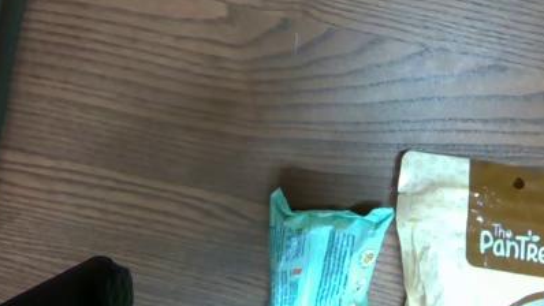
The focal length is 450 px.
Which is horizontally closer to the image's left edge, the teal packet at column 324, row 242 or the PanTree pouch at column 496, row 221? -> the teal packet
In the image, which direction should the PanTree pouch at column 496, row 221 be nudged to increase its distance from the teal packet at column 324, row 242, right or left? -> right
